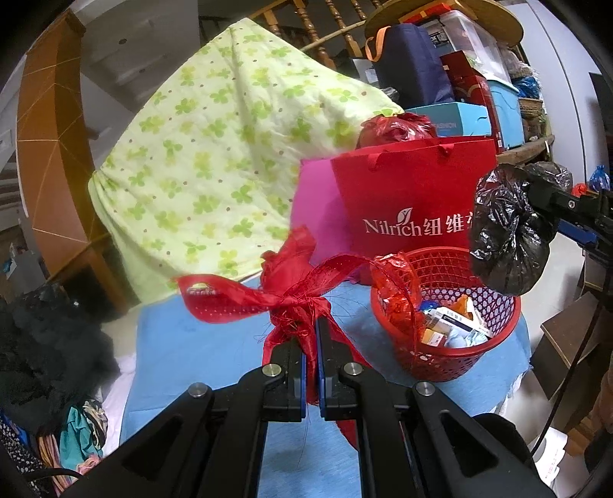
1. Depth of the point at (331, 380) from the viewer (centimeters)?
7.6 cm
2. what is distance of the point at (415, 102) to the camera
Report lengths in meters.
0.588 m
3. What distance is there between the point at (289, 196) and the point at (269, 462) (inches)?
37.0 in
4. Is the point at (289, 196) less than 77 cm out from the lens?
No
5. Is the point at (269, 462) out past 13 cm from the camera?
Yes
